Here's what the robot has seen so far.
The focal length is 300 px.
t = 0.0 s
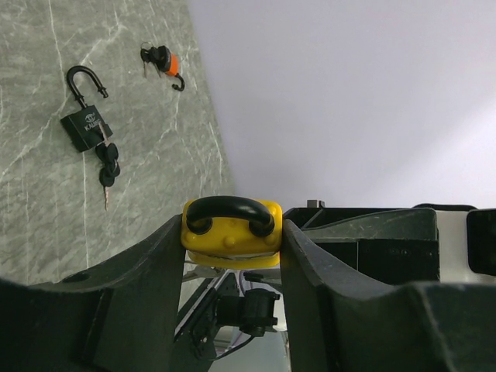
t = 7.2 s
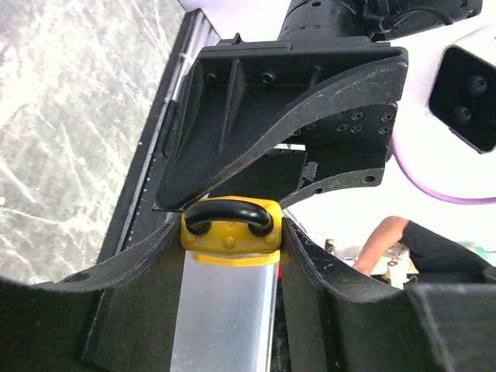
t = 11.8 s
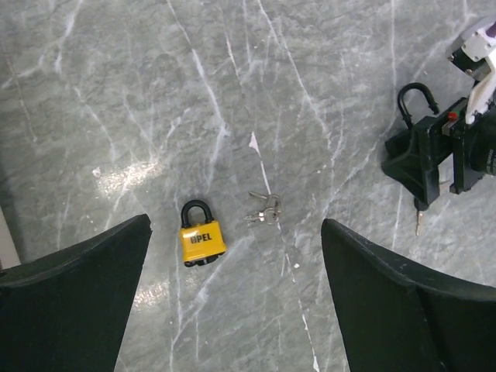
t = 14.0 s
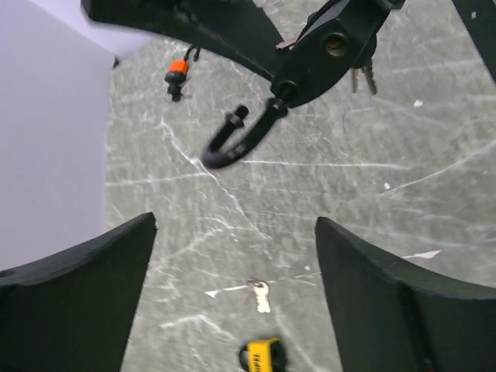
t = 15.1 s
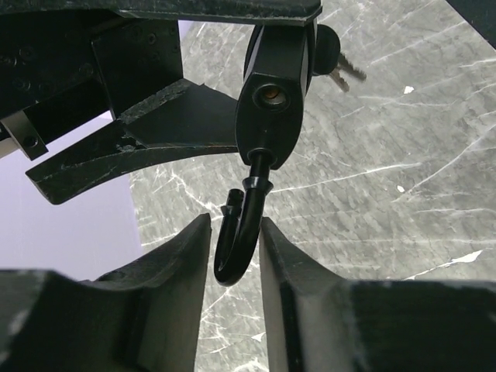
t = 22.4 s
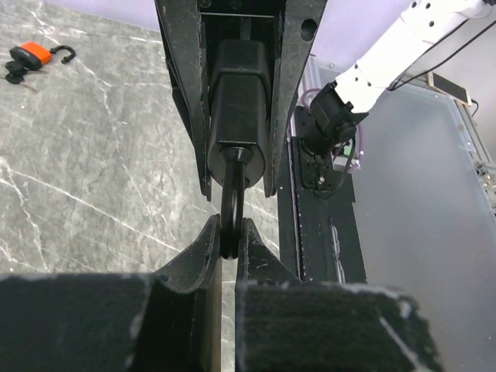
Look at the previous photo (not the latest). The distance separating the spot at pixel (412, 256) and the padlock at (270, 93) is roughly 28.0 cm.
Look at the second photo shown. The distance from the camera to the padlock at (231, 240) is 11.5 cm.
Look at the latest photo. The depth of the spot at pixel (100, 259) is 41.2 cm.
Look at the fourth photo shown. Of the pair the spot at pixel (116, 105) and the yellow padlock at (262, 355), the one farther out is the spot at pixel (116, 105).
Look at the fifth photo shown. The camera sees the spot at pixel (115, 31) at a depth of 12.7 cm.
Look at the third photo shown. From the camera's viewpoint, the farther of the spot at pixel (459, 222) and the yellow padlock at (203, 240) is the spot at pixel (459, 222).
